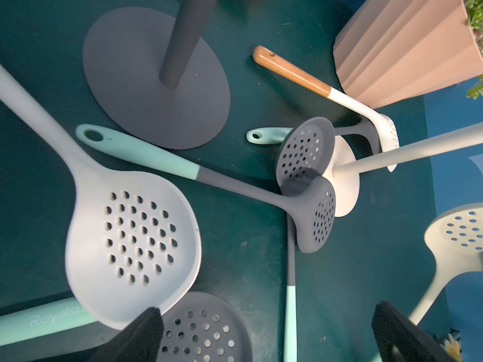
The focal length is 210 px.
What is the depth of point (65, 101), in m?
0.175
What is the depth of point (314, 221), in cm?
26.5
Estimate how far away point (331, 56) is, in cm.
39.8
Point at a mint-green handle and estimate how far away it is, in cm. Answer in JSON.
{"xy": [119, 145], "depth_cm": 17.9}
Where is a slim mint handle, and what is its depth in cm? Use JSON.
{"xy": [264, 135], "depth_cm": 27.5}
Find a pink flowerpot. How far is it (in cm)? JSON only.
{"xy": [406, 50], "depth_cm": 29.7}
